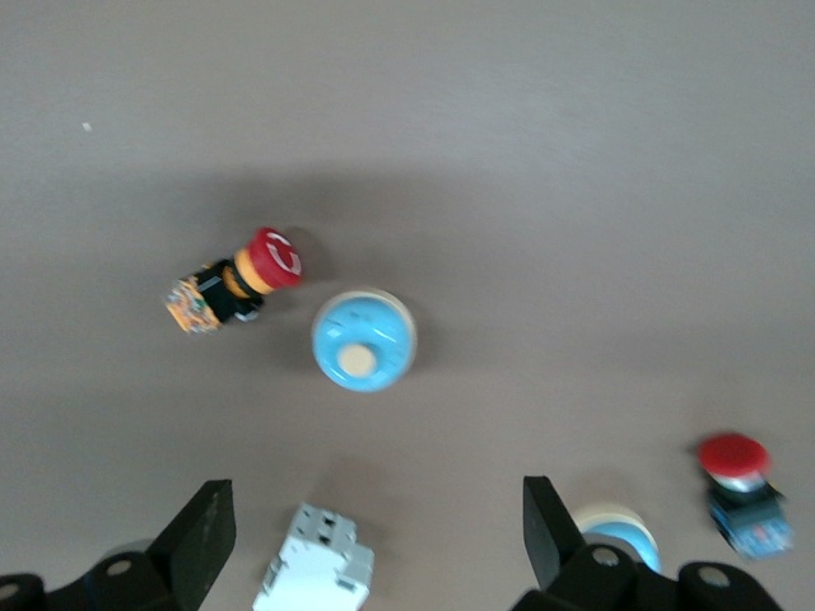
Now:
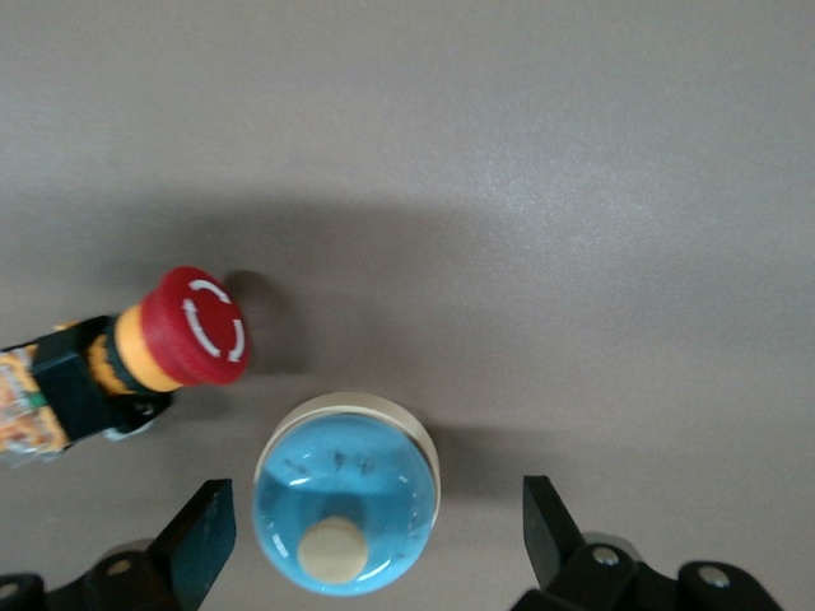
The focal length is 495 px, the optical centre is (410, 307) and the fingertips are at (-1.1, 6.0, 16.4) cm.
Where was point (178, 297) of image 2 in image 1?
[264, 242]
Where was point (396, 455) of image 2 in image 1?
[390, 316]
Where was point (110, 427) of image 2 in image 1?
[239, 313]
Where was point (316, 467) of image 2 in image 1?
[346, 322]
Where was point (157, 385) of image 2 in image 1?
[261, 289]
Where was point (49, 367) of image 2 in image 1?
[206, 286]
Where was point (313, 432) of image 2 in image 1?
[343, 306]
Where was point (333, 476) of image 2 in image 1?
[356, 326]
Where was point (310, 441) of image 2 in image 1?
[341, 308]
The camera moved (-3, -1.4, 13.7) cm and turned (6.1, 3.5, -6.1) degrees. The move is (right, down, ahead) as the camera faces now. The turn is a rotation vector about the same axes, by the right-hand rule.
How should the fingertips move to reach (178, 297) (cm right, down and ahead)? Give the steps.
Same point in image 1: (264, 242)
Lens distortion: small
Corrected for the turn = (264, 242) rotated by (-6.1, -3.5, 6.1) degrees = (237, 277)
Shift in x = 237 - 178 = 59 px
Pixels from centre = 237 - 410 = -173 px
Depth = (focal length * move right - pixels from centre * move ahead) / shift = (495 * (-3) - (-173) * 13.7) / 59 = (-1485 - (-2370.1)) / 59 = 885.1 / 59 = 15.0 cm
Right of the camera = (x - centre x) * depth / focal length = (178 - 410) * 15.0 / 495 = -7.0 cm
Down from the camera = (y - centre y) * depth / focal length = (297 - 307) * 15.0 / 495 = -0.3 cm
From the fingertips = (right, down, depth) - fingertips = (-7.0, -0.3, 15.0) - (-1.1, 6.0, 16.4) = (-5.9, -6.3, -1.4) cm
Would the fingertips close on that exact spot? no
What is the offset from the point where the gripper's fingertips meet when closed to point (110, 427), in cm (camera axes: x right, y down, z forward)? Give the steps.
Same point in image 1: (239, 313)
Lens distortion: small
Corrected for the turn = (239, 313) rotated by (-6.1, -3.5, 6.1) degrees = (201, 346)
Shift in x = 201 - 110 = 91 px
Pixels from centre = 201 - 410 = -209 px
Depth = (focal length * move right - pixels from centre * move ahead) / shift = (495 * (-3) - (-209) * 13.7) / 91 = (-1485 - (-2863.3)) / 91 = 1378.3 / 91 = 15.1 cm
Right of the camera = (x - centre x) * depth / focal length = (110 - 410) * 15.1 / 495 = -9.2 cm
Down from the camera = (y - centre y) * depth / focal length = (427 - 307) * 15.1 / 495 = 3.7 cm
From the fingertips = (right, down, depth) - fingertips = (-9.2, 3.7, 15.1) - (-1.1, 6.0, 16.4) = (-8.1, -2.3, -1.3) cm
Would the fingertips close on that exact spot? no
